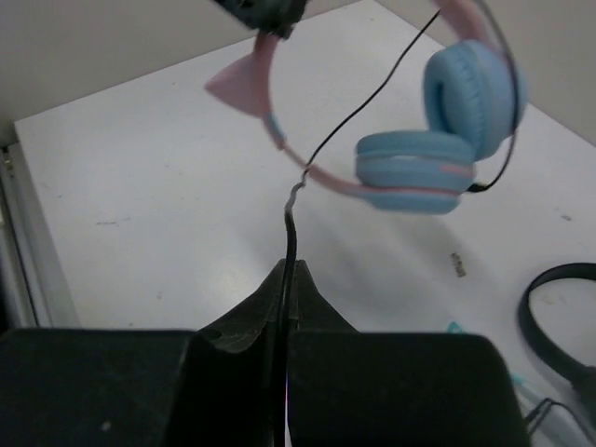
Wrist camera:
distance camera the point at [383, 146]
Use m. 0.255
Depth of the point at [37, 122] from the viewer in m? 0.543
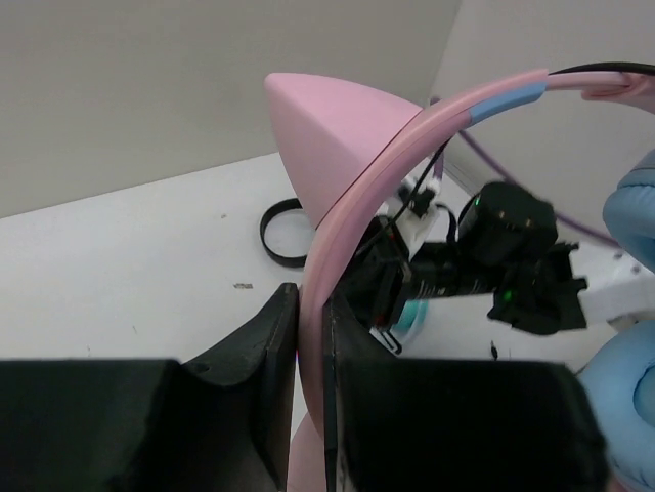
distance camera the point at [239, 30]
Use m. 0.661
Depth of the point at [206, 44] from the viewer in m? 0.651
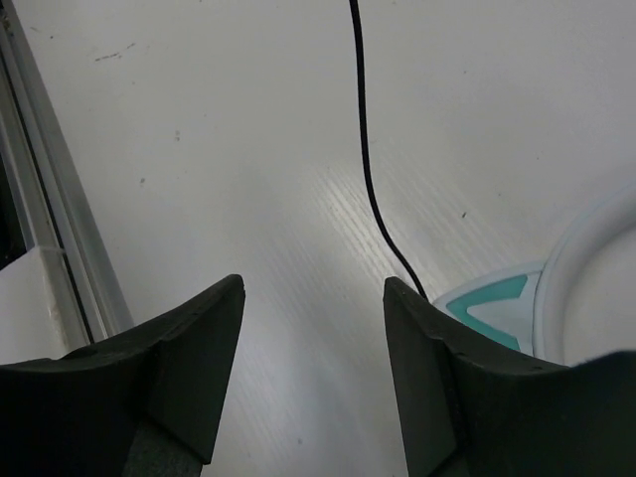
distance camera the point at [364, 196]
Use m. 0.226
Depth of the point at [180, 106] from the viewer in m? 0.290
